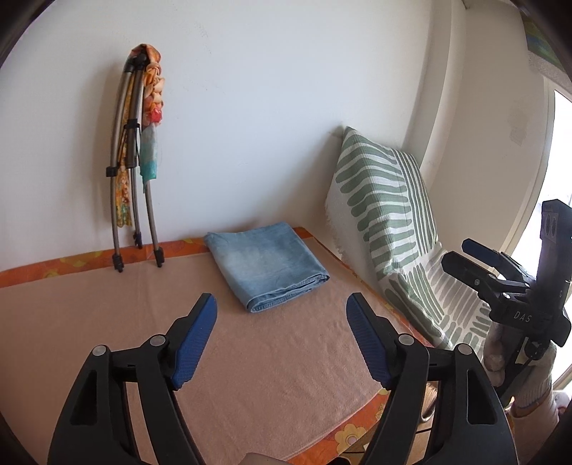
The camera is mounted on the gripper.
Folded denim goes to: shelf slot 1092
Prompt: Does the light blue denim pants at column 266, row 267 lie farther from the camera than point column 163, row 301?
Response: yes

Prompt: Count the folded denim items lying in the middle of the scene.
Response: One

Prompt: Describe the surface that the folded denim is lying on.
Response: Brown cloth with an orange floral border

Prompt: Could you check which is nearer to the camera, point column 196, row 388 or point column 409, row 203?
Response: point column 196, row 388

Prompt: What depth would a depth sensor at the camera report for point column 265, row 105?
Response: 439 mm

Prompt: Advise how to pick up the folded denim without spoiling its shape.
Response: Grip all the layers together at the folded edge and lift slowly so it doesn't unfold.

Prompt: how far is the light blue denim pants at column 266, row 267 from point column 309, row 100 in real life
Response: 432 mm

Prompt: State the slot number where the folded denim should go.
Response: Slot 1092

